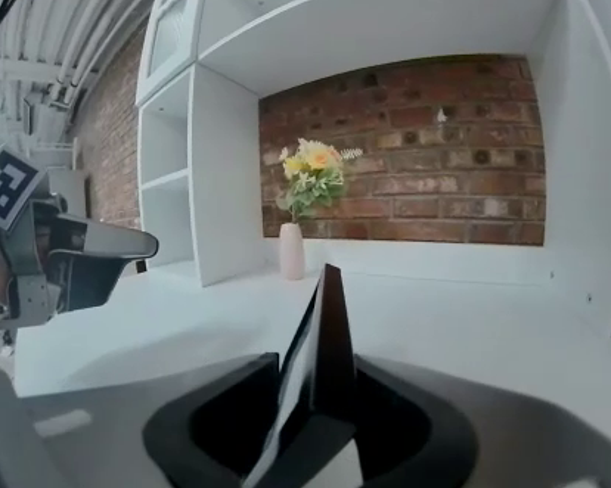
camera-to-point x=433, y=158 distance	47cm
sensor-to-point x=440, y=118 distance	44cm
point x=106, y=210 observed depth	147cm
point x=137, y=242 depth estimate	19cm
